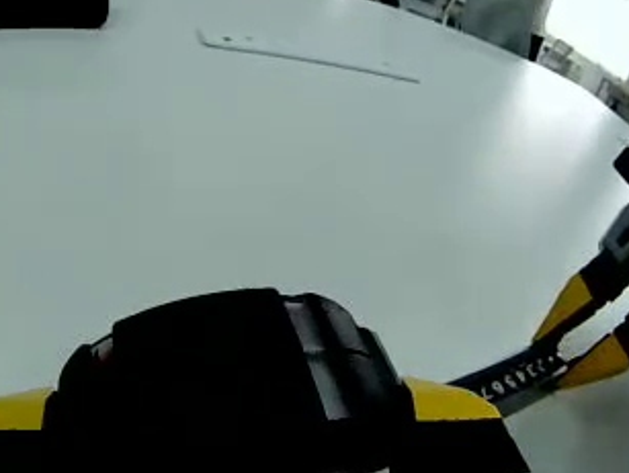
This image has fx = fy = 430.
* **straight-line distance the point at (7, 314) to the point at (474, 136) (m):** 0.455
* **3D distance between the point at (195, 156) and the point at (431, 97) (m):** 0.350
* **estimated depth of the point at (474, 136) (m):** 0.452
